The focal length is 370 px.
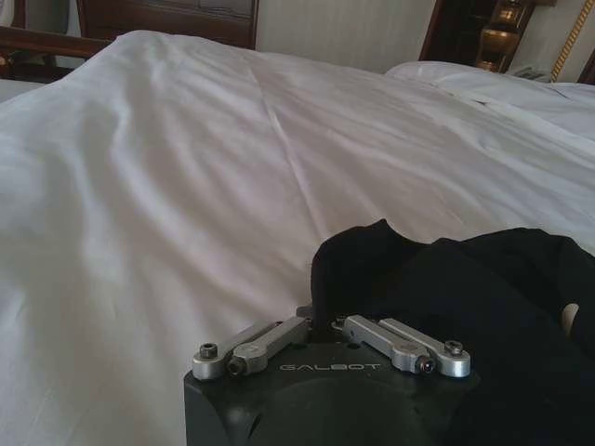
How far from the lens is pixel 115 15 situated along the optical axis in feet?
7.725

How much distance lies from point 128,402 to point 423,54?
144.71 inches

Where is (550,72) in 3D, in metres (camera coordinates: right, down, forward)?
(1.403, -0.870, 2.023)

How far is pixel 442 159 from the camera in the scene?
1.799 feet

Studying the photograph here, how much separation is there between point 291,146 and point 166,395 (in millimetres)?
353

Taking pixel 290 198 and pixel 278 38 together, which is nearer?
pixel 290 198

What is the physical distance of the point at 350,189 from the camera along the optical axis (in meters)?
0.398

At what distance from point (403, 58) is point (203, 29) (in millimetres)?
1820

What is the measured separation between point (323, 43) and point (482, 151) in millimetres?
2887

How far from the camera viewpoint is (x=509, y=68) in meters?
2.295

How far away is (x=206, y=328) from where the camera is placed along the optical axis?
0.665ft

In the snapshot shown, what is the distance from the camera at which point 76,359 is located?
0.553 ft

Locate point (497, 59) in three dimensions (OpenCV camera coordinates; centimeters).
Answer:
(118.6, -100.4, 216.7)

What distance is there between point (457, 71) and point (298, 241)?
4.055 feet

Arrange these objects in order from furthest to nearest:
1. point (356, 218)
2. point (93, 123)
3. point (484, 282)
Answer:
point (93, 123) → point (356, 218) → point (484, 282)

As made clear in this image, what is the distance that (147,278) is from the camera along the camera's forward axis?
230 mm

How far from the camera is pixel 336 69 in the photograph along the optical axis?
121.6 centimetres

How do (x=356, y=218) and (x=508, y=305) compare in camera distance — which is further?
(x=356, y=218)

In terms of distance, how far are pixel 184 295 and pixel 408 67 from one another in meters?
1.528

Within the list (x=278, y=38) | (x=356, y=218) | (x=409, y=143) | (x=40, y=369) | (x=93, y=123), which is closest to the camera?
(x=40, y=369)

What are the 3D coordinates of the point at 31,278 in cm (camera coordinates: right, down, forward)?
(-15.2, 2.9, 20.6)

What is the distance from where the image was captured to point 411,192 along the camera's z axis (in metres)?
0.430

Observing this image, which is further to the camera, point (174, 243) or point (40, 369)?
point (174, 243)
